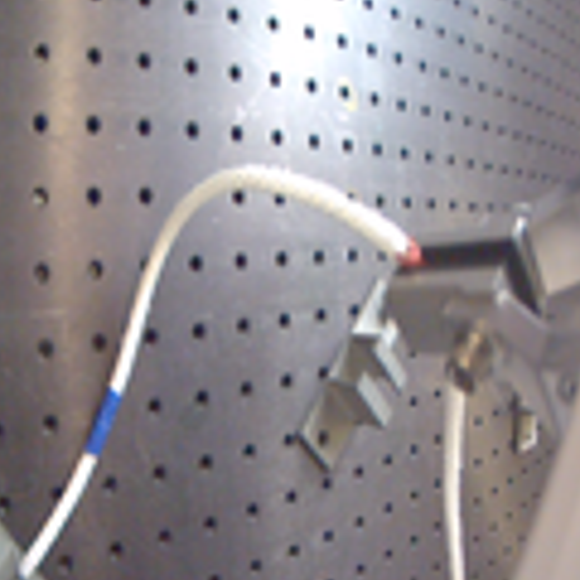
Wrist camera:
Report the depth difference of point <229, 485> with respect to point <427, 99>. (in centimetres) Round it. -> -9
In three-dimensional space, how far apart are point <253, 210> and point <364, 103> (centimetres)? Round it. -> 10
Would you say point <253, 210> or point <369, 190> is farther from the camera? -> point <369, 190>
